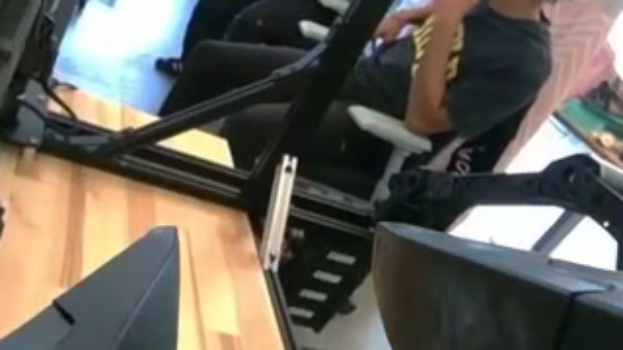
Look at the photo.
**Note to self: check how much farther point 329,249 is from the camera than point 67,327.**
About 0.931 m.

**Point 263,314 and point 51,94: distance?**
About 0.428 m.

**In this picture, how far from the camera is point 22,142?**
About 0.717 m.

**Point 51,94 or point 526,290: which one is nearer the camera?**
Point 526,290.

**What's the depth to point 273,314?**
About 0.753 m.

**At what distance from the camera does point 263,314 appear?**
About 0.741 m.

**I want to know how far point 273,314 is from point 329,249.**
About 0.260 m.

**I'd like to know the distance between point 22,142 and point 526,290.**
About 0.747 m.

